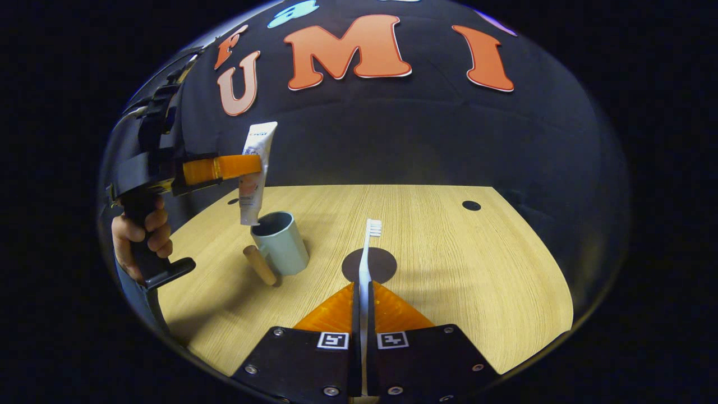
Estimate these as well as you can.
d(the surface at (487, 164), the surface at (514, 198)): 8.0 inches
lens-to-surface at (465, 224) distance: 13.6 inches
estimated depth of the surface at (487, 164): 17.4 inches
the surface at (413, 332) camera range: 2.5 inches
